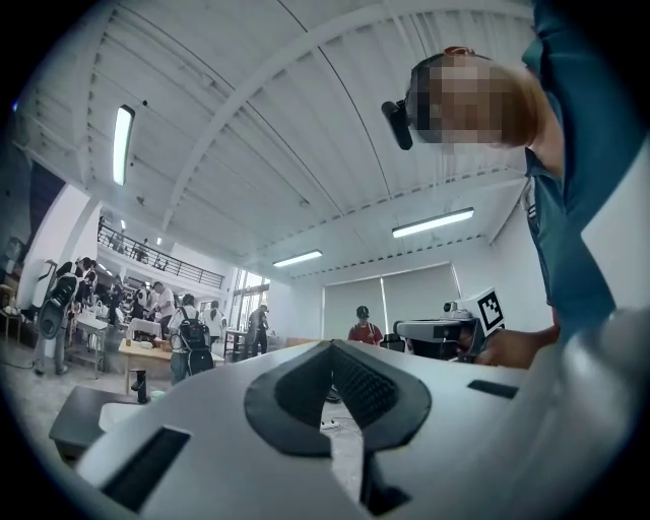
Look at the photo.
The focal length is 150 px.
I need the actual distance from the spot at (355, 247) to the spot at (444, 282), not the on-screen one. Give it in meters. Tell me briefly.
Roughly 2.21 meters in a straight line.
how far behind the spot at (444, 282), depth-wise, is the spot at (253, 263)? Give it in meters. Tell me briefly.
Something like 0.80 meters.
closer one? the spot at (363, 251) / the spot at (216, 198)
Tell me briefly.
the spot at (216, 198)
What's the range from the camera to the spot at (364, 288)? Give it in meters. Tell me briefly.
I'd say 3.95 meters.
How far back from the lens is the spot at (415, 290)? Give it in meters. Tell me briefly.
Close to 3.30 meters.
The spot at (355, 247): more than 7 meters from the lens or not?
Nope.
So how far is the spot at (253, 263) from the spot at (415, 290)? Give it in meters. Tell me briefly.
They're about 4.10 meters apart.
